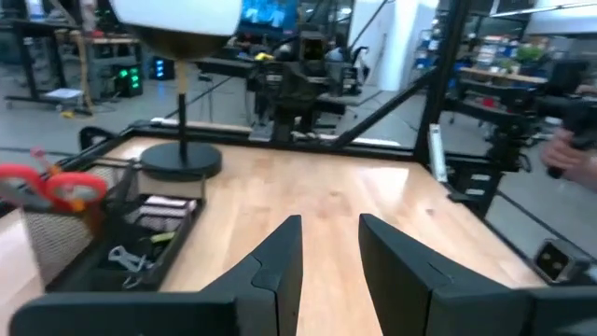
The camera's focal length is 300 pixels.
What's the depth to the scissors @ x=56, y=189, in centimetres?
It's 23 cm away.
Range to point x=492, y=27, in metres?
Estimated at 4.47 m.
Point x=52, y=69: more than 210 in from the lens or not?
No.
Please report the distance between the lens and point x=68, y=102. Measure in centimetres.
The depth is 356 cm.
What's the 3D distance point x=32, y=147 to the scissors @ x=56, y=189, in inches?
Straight line: 130 in.
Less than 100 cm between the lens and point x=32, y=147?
No.
